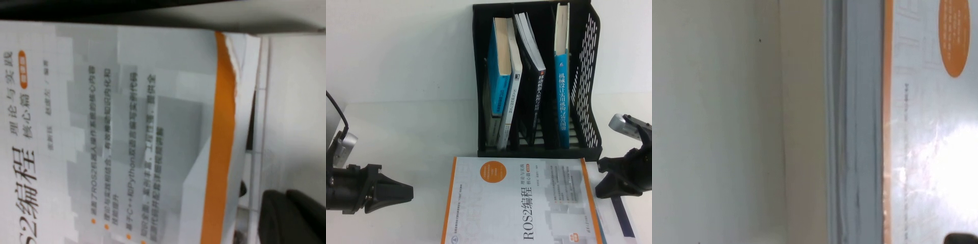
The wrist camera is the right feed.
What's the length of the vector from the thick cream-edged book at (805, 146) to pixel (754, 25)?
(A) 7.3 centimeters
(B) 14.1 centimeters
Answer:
(A) 7.3 centimeters
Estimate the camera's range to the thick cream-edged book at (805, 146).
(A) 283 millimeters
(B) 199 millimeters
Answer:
(A) 283 millimeters
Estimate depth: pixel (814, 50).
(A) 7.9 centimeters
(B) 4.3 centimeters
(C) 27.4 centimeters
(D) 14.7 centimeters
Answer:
(C) 27.4 centimeters
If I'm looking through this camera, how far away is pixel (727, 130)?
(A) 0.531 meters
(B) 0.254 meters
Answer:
(B) 0.254 meters
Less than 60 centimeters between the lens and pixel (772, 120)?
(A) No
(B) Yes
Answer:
(B) Yes
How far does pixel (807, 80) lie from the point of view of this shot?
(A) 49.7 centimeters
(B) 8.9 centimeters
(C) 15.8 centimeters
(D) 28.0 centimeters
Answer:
(D) 28.0 centimeters
